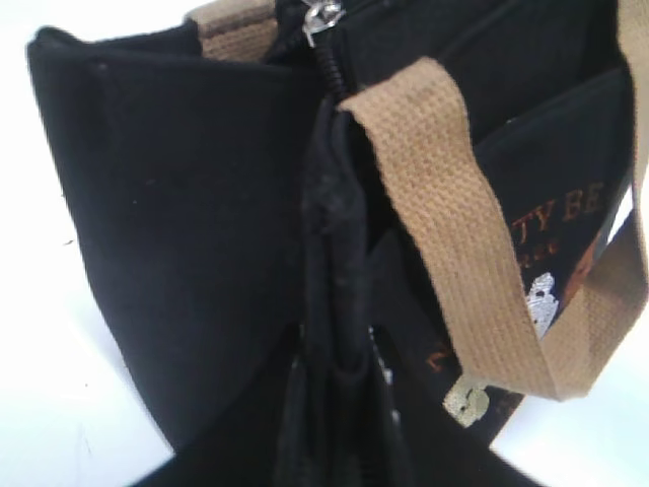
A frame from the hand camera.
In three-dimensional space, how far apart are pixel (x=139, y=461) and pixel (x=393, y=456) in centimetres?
20.6 cm.
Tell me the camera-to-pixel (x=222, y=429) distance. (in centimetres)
7.5 cm.
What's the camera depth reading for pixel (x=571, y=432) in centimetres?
25.4 cm.
